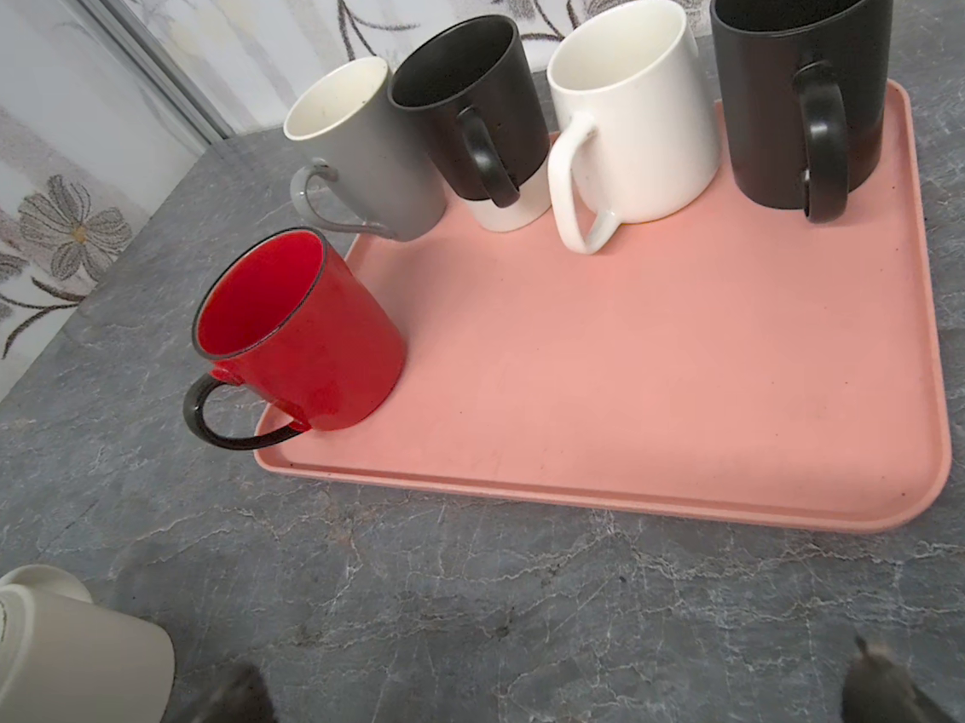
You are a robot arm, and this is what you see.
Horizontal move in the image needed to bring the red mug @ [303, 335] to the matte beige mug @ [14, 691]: left.
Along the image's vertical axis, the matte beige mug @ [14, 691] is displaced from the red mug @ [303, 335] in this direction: down.
